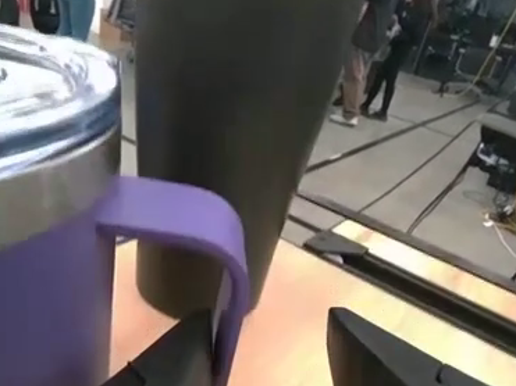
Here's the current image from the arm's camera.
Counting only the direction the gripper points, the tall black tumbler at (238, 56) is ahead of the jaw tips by 4.5 centimetres.
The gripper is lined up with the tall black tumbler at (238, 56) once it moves 0.8 centimetres left and 6.5 centimetres up.
